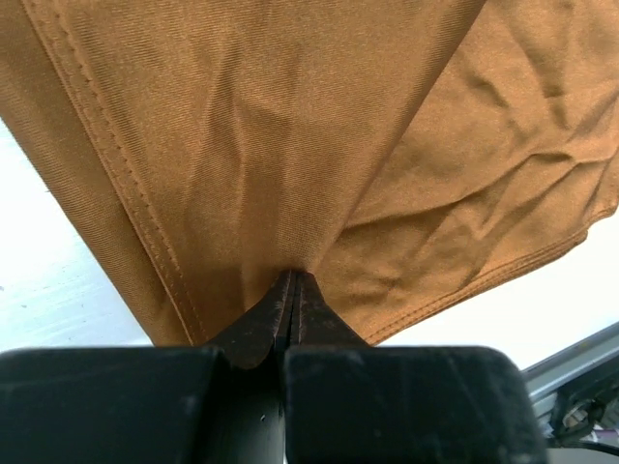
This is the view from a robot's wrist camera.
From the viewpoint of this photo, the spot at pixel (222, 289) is 148 mm away.
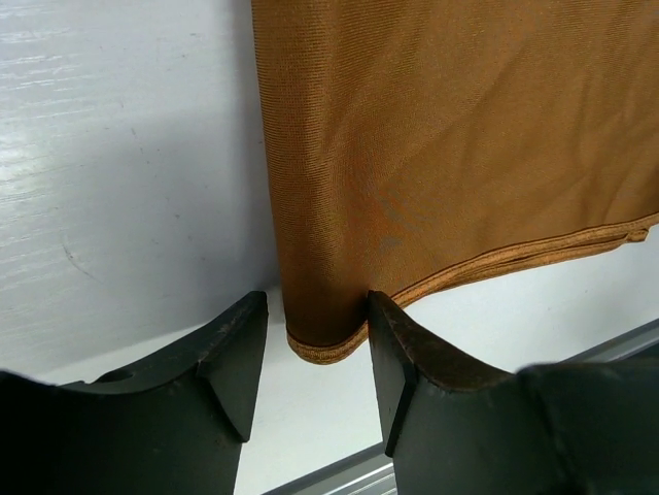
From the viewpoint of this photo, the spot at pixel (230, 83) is 105 mm away.
